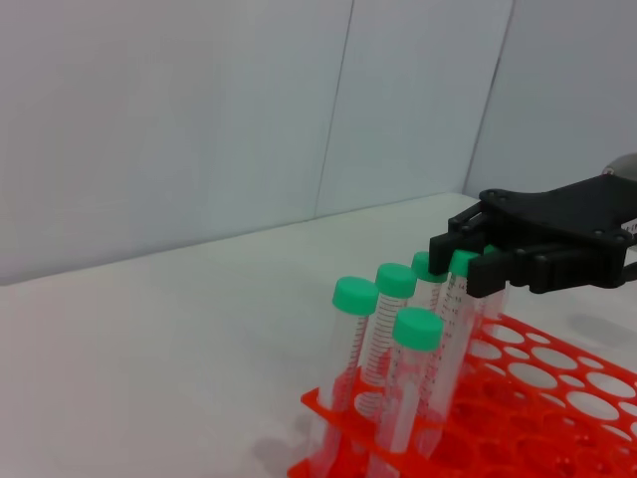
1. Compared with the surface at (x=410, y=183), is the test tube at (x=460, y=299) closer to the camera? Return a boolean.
true
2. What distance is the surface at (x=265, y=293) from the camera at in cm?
roughly 52 cm
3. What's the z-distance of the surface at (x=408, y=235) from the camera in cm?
roughly 74 cm
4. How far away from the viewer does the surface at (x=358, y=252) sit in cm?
roughly 66 cm
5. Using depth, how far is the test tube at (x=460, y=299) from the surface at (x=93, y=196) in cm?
roughly 34 cm
